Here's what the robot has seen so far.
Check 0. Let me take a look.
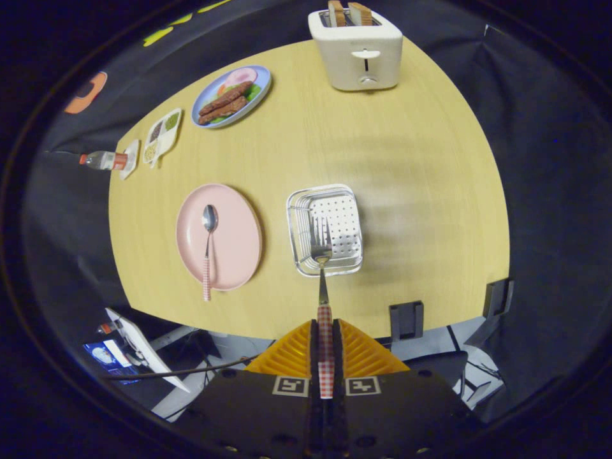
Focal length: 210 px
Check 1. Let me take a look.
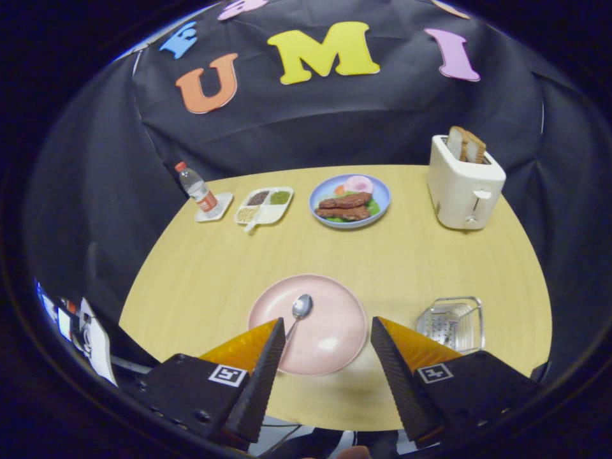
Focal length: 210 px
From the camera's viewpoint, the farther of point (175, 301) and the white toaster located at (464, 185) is point (175, 301).
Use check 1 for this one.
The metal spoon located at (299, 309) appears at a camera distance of 33 centimeters.
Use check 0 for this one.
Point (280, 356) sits 9 centimeters from the camera.
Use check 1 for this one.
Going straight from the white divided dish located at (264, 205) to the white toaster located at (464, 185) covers 49 centimeters.
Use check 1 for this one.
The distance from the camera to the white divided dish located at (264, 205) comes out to 57 centimeters.
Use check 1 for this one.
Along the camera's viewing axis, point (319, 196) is 54 centimeters out.
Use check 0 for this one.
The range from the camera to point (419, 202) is 27 centimeters.
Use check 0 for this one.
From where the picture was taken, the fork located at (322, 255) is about 29 centimeters away.
